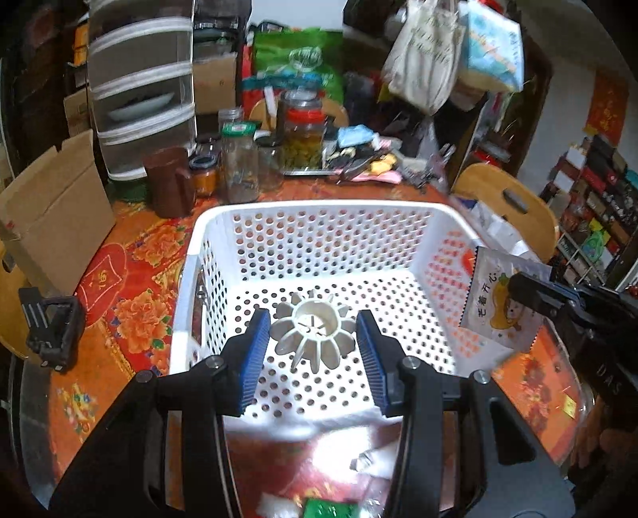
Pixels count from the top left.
So is the spot at pixel column 387, row 118 further from the camera than 40 centimeters, would you say?
yep
For this image, determine the depth of the spot at pixel column 390, row 409. Tell me briefly.
Approximately 6.0 centimeters.
Distance of the spot at pixel column 295, row 97 from the lens? Tell me briefly.
The camera is 45.2 centimeters from the spot at pixel column 295, row 97.
Give the 3D distance separating the spot at pixel column 233, row 244 and the spot at pixel column 390, row 409. Tell me briefly.
That's roughly 23.3 centimeters.
Would you say the spot at pixel column 444, row 119 lies more than 40 centimeters from where the camera is?
yep
How far off is the spot at pixel column 244, row 136 from whoever took this picture? Tell me briefly.
Estimated at 35.9 centimeters.
Which of the spot at pixel column 233, row 244 and the spot at pixel column 420, row 298 is at the front, depth-wise? Tell me briefly.
Should be the spot at pixel column 233, row 244.
